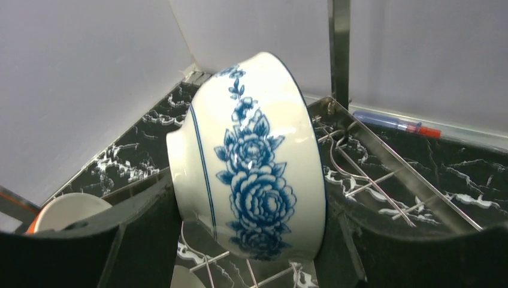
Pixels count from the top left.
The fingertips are 17.8 centimetres off the work surface.
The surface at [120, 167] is 0.0 centimetres above the work surface.
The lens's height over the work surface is 29.5 centimetres.
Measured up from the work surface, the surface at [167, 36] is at 8.8 centimetres.
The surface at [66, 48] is 17.0 centimetres above the work surface.
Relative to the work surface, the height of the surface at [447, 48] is 8.2 centimetres.
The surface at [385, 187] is 0.0 centimetres above the work surface.
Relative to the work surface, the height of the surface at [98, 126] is 3.2 centimetres.
